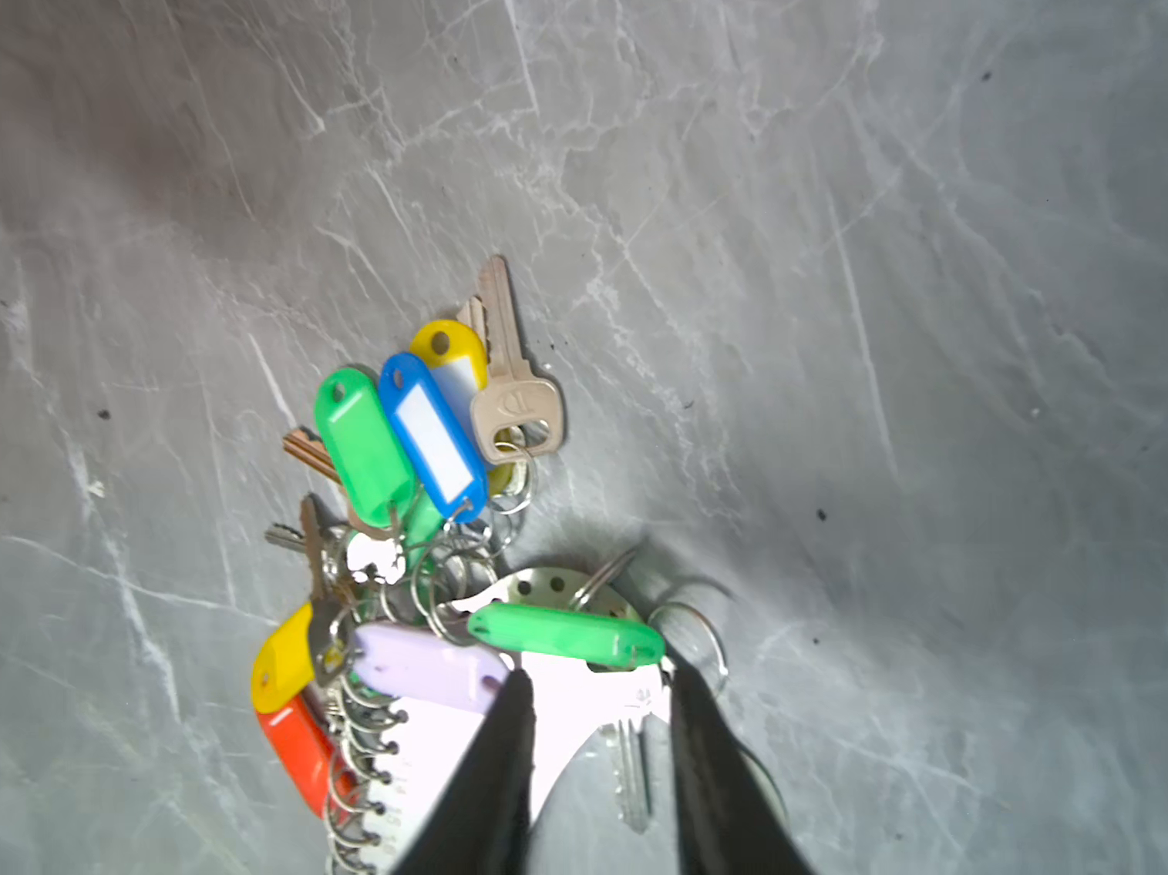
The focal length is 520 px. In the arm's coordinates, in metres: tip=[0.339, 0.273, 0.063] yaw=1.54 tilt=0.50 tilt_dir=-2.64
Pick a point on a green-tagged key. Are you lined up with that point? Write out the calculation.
Green-tagged key: at (610, 642)
Where the gripper would land: (630, 617)
Gap right in the picture ≈ -0.004 m
Gap up in the picture ≈ -0.005 m
Picture right, in the arm's axes = (cos(yaw), sin(yaw)) = (cos(1.54), sin(1.54)) = (0.031, 1.000)
Picture up, in the arm's axes = (-sin(yaw), cos(yaw)) = (-1.000, 0.031)
Move = gap right · picture right + gap up · picture up = -0.004 · (0.031, 1.000) + (-0.005) · (-1.000, 0.031) = (0.005, -0.004) m
New position = tip + move = (0.339, 0.273) + (0.005, -0.004) = (0.344, 0.269) m
Length of the move = √(0.005² + (-0.004)²) = 0.006 m
Lined up (within 0.02 m)? 0.006 < 0.02, so yes
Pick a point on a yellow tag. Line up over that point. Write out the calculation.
Yellow tag: at (281, 668)
Where the gripper would land: (630, 617)
Gap right in the picture ≈ -0.117 m
Gap up in the picture ≈ -0.034 m
Picture right, in the arm's axes = (cos(yaw), sin(yaw)) = (cos(1.54), sin(1.54)) = (0.031, 1.000)
Picture up, in the arm's axes = (-sin(yaw), cos(yaw)) = (-1.000, 0.031)
Move = gap right · picture right + gap up · picture up = -0.117 · (0.031, 1.000) + (-0.034) · (-1.000, 0.031) = (0.030, -0.118) m
New position = tip + move = (0.339, 0.273) + (0.030, -0.118) = (0.369, 0.155) m
Length of the move = √(0.030² + (-0.118)²) = 0.122 m
Lined up to begin with (within 0.02 m)? 0.122 ≥ 0.02, so no
